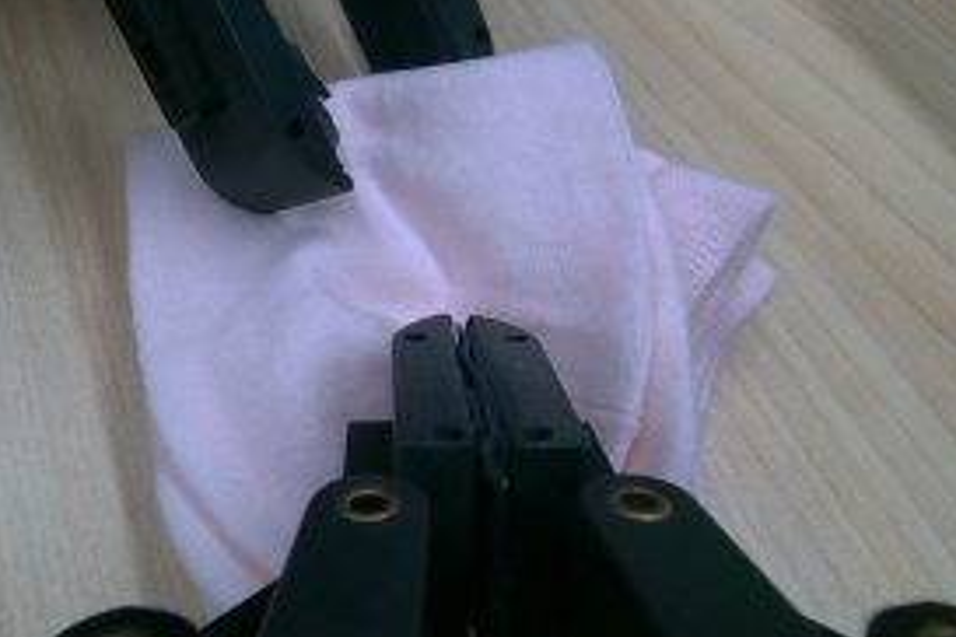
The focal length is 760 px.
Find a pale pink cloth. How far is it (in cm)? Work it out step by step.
Pixel: (523, 222)
Edge pixels: (145, 381), (760, 227)
Size in the image = sqrt((760 - 145)**2 + (381 - 227)**2) = 634 px
Actual size ~ 8.4 cm
Depth = focal length * actual size / size in the image = 760 * 8.4 / 634 = 10.1 cm
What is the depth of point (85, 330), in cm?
12.1
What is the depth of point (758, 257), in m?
0.142
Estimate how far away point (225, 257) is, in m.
0.105
